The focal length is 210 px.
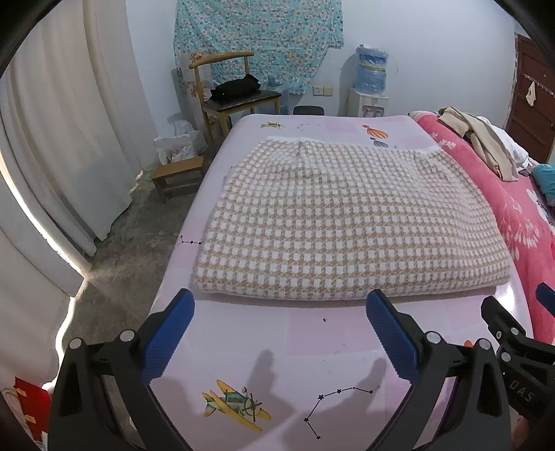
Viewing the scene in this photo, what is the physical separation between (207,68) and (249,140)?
1289mm

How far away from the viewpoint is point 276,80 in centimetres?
131.9

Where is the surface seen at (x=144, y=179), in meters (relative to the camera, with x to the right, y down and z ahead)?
(-0.941, -0.371, 1.248)

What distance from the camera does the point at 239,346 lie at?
179mm

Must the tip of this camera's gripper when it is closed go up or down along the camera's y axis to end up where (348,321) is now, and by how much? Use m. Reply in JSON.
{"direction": "down", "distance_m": 0.053}

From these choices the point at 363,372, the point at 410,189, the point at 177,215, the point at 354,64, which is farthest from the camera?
the point at 354,64

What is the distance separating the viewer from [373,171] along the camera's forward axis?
0.871ft

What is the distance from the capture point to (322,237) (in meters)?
0.21

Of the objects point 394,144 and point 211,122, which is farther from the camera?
point 211,122

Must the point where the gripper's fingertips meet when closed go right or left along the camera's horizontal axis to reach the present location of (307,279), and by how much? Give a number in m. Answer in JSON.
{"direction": "right", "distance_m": 0.028}

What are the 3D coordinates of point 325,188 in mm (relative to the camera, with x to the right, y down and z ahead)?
(57, -53, 245)

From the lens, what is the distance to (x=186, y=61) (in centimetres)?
104.4

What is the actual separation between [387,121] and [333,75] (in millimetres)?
1241

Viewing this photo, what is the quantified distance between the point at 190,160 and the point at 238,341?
1044 millimetres

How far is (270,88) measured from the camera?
130.9cm

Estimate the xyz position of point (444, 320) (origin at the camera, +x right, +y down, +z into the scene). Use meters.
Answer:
(0.191, 0.100, 0.171)

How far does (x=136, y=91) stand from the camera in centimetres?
89.5

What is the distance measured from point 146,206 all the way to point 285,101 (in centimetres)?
126.0

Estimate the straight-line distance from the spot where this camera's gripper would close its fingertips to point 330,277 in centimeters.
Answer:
8.0

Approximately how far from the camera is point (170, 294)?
22.7 centimetres

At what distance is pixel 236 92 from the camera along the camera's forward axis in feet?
3.22

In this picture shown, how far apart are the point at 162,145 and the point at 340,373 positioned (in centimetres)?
144.7

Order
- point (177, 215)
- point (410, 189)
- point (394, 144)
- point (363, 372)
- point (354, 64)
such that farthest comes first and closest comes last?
point (354, 64) > point (177, 215) > point (394, 144) > point (410, 189) > point (363, 372)

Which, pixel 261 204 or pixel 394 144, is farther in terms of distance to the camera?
pixel 394 144

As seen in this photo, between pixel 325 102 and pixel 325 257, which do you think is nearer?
pixel 325 257

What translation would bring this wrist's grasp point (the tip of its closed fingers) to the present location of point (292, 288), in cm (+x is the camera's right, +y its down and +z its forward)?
(1.4, 1.7, 6.2)

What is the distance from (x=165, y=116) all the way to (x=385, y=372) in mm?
1732
